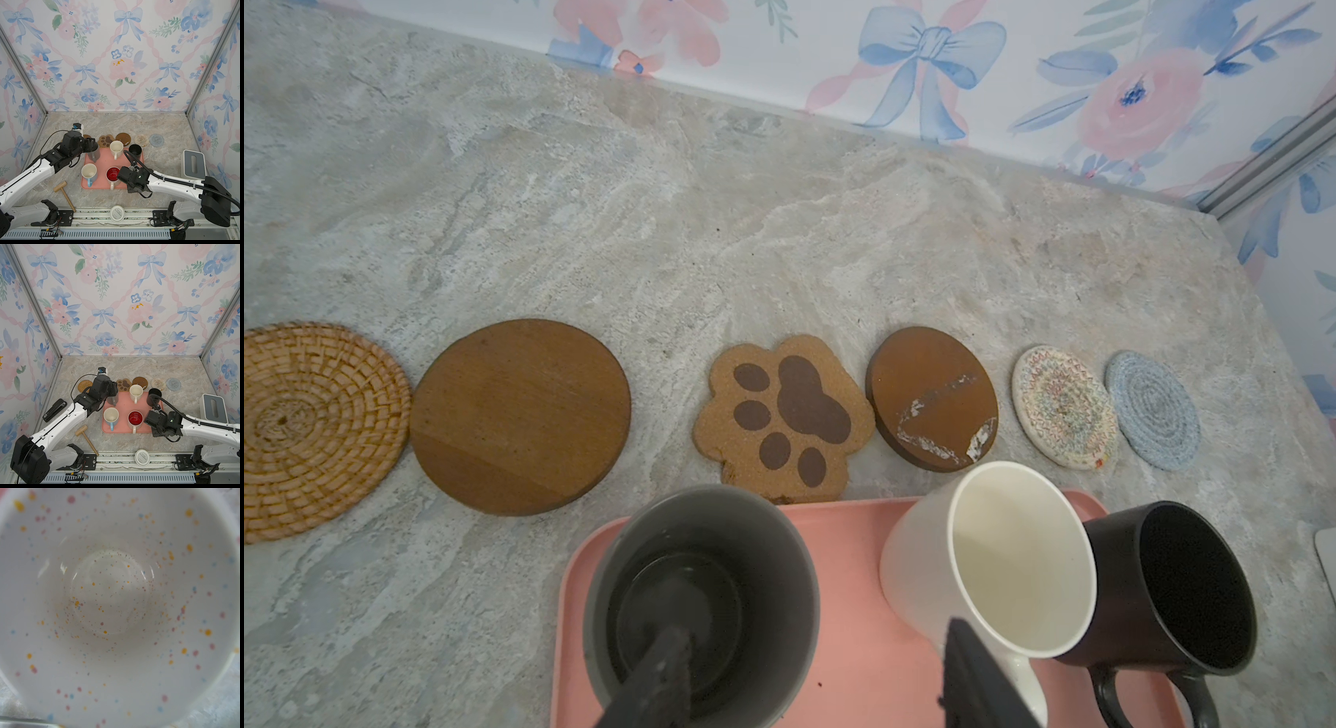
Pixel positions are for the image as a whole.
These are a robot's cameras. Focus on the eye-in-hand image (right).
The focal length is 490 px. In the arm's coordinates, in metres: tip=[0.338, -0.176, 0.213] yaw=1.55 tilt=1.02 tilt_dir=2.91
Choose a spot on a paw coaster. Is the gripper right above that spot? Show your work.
Paw coaster: pixel (786, 413)
Where the gripper would land: (692, 657)
Error right in the picture ~ 0.044 m
Error up in the picture ~ 0.131 m
Picture right, in the arm's axes = (cos(yaw), sin(yaw)) = (cos(1.55), sin(1.55)) = (0.021, 1.000)
Picture up, in the arm's axes = (-sin(yaw), cos(yaw)) = (-1.000, 0.021)
Move = error right * picture right + error up * picture up = 0.044 * (0.021, 1.000) + 0.131 * (-1.000, 0.021) = (-0.130, 0.047) m
Target = tip + move = (0.338, -0.176) + (-0.130, 0.047) = (0.208, -0.129) m
Distance to move = sqrt((-0.130)**2 + 0.047**2) = 0.138 m
Lined up (within 0.02 m)? 0.138 >= 0.02, so no
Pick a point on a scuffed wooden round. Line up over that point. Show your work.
Scuffed wooden round: pixel (933, 406)
Where the gripper would land: (692, 657)
Error right in the picture ~ 0.152 m
Error up in the picture ~ 0.148 m
Picture right, in the arm's axes = (cos(yaw), sin(yaw)) = (cos(1.55), sin(1.55)) = (0.021, 1.000)
Picture up, in the arm's axes = (-sin(yaw), cos(yaw)) = (-1.000, 0.021)
Move = error right * picture right + error up * picture up = 0.152 * (0.021, 1.000) + 0.148 * (-1.000, 0.021) = (-0.145, 0.155) m
Target = tip + move = (0.338, -0.176) + (-0.145, 0.155) = (0.193, -0.021) m
Distance to move = sqrt((-0.145)**2 + 0.155**2) = 0.212 m
Already lined up (within 0.02 m)? 0.212 >= 0.02, so no
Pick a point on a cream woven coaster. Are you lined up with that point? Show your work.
Cream woven coaster: pixel (1065, 406)
Where the gripper would land: (692, 657)
Error right in the picture ~ 0.281 m
Error up in the picture ~ 0.168 m
Picture right, in the arm's axes = (cos(yaw), sin(yaw)) = (cos(1.55), sin(1.55)) = (0.021, 1.000)
Picture up, in the arm's axes = (-sin(yaw), cos(yaw)) = (-1.000, 0.021)
Move = error right * picture right + error up * picture up = 0.281 * (0.021, 1.000) + 0.168 * (-1.000, 0.021) = (-0.162, 0.285) m
Target = tip + move = (0.338, -0.176) + (-0.162, 0.285) = (0.176, 0.109) m
Distance to move = sqrt((-0.162)**2 + 0.285**2) = 0.328 m
Lined up (within 0.02 m)? 0.328 >= 0.02, so no
